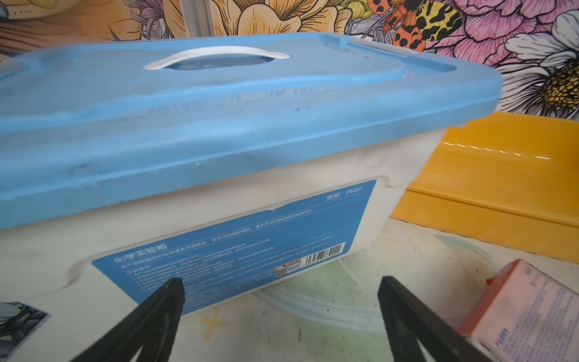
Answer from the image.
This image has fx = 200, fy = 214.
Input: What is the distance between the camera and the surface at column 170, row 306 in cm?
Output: 8.5 cm
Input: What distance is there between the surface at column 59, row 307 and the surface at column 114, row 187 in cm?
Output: 11.2 cm
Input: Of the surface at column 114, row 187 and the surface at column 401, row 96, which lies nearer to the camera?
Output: The surface at column 114, row 187
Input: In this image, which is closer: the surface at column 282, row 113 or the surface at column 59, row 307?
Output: The surface at column 282, row 113
